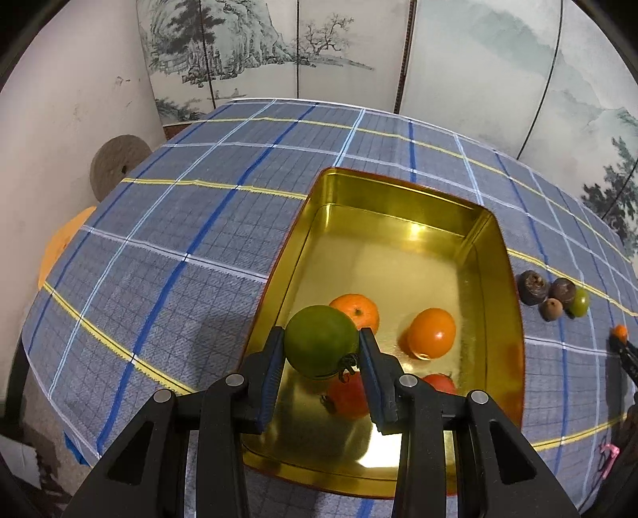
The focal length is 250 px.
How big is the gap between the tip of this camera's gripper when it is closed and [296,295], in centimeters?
6.5

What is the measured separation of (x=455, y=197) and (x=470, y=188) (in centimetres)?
14.0

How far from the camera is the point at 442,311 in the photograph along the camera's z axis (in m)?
0.156

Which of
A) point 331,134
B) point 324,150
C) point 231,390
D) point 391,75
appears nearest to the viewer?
point 231,390

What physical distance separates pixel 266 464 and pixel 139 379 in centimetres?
12.5

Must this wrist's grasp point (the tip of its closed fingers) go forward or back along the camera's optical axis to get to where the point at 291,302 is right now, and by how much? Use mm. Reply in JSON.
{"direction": "forward", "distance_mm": 57}

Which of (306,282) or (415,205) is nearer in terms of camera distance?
(306,282)

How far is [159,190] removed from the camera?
0.899 ft

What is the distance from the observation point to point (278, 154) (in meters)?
0.315

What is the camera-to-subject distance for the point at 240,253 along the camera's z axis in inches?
8.49

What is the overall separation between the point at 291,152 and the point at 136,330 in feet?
0.965

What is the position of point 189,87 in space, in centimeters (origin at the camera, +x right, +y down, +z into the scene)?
(-71.8, -100.9, 93.1)

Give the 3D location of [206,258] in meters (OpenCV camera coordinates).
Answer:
(-0.105, -0.010, 0.211)

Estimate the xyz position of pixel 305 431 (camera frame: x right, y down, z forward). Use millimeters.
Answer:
(-9, 106, 135)

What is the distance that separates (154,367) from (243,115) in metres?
0.477

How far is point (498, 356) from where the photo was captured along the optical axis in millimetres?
143

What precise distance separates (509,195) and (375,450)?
405 mm

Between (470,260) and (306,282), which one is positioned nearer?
(306,282)

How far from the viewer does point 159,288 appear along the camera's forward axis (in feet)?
0.626

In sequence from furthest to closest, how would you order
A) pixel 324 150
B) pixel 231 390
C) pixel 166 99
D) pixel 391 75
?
pixel 166 99, pixel 391 75, pixel 324 150, pixel 231 390

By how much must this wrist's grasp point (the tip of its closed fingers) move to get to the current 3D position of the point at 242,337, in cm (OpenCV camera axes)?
(-5.7, 1.6, 4.2)

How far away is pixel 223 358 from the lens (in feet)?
0.530

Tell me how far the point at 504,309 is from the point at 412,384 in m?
0.140

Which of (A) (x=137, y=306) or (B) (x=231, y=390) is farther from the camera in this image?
(A) (x=137, y=306)

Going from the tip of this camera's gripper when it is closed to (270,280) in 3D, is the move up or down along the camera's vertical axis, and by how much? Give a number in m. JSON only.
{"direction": "up", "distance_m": 0.029}

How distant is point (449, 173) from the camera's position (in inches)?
12.25

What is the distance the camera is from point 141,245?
0.219 meters
